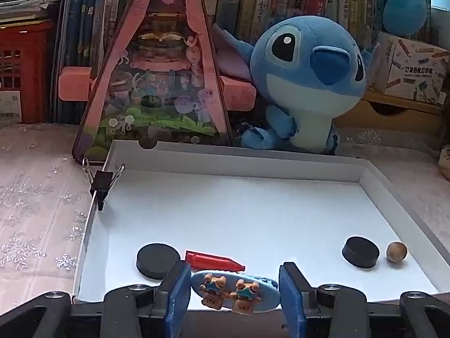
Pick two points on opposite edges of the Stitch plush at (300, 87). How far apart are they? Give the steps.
Real span ~ 16.1 cm
Edges: (291, 17), (309, 152)
Span in the image = sqrt((309 - 291)**2 + (152 - 17)**2) = 136 px
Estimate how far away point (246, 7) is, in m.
0.509
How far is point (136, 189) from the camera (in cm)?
36.8
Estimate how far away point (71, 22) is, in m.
0.424
